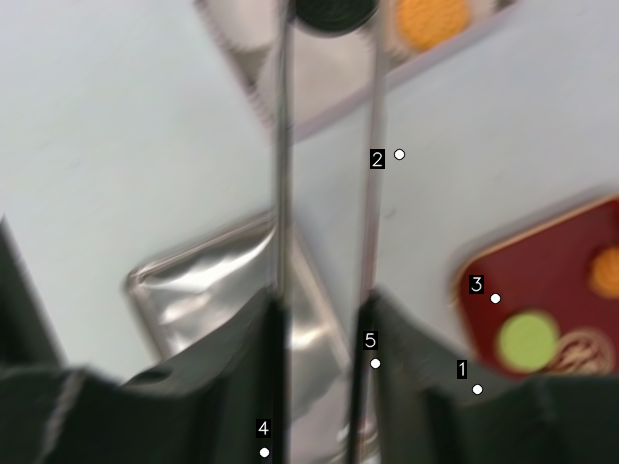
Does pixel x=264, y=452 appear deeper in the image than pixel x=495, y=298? No
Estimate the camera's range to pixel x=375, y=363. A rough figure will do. 5 inches
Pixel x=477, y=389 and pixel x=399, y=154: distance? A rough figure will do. 10 inches
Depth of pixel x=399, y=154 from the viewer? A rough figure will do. 12 inches
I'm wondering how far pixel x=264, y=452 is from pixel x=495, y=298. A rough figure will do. 10 inches
